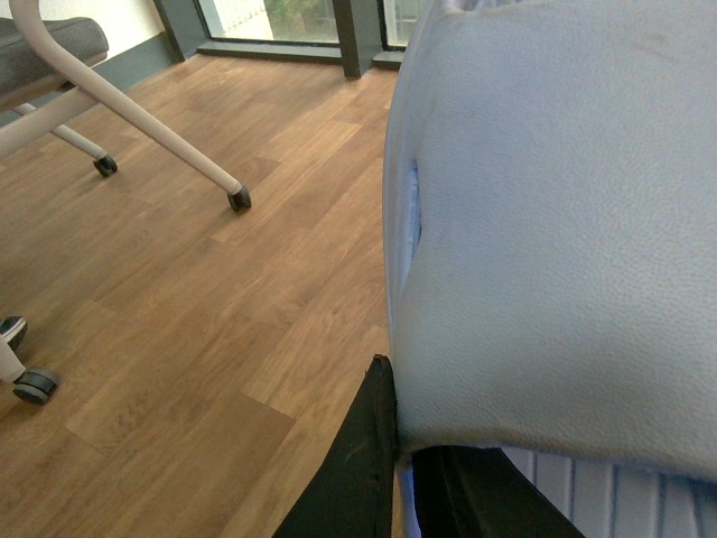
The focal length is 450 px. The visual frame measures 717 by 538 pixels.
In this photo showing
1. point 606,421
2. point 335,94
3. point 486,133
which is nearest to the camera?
point 606,421

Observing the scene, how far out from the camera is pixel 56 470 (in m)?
0.636

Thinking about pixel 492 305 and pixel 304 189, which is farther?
pixel 304 189

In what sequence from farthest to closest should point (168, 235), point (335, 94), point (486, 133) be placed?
point (335, 94), point (168, 235), point (486, 133)

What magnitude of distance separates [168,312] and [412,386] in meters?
0.829

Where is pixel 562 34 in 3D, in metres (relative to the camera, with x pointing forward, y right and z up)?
(0.085, 0.040, 0.047)

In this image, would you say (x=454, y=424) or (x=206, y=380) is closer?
(x=454, y=424)

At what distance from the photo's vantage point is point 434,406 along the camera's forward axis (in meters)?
0.069

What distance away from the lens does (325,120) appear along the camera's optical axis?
1.254 metres

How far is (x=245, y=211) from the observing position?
997 mm

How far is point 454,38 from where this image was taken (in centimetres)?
9.9

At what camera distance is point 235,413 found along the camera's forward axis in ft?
2.114

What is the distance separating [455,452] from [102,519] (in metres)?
0.682

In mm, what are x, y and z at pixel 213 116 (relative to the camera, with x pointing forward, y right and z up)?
(1389, -451, 498)

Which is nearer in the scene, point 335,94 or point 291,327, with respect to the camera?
point 291,327

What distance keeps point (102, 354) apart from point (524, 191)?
0.862m

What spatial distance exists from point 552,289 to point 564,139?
27mm

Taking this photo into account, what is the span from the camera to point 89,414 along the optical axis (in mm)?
693

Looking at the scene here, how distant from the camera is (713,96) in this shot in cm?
6.9

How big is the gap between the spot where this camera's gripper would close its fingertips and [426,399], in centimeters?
2.9

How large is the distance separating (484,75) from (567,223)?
3.9 cm

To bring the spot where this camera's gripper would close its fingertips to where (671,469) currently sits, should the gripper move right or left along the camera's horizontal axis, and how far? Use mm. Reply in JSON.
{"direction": "right", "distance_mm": 33}

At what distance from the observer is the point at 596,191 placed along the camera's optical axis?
6.7cm

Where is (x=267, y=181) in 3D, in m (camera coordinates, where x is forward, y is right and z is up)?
(1.070, -0.217, 0.226)

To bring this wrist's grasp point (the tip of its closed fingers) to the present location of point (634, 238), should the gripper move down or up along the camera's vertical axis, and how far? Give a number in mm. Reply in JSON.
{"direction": "up", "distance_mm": 27}

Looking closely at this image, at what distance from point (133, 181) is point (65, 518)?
0.853m

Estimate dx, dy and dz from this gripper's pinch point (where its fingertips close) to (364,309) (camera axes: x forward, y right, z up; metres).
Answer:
(0.632, 0.002, -0.035)
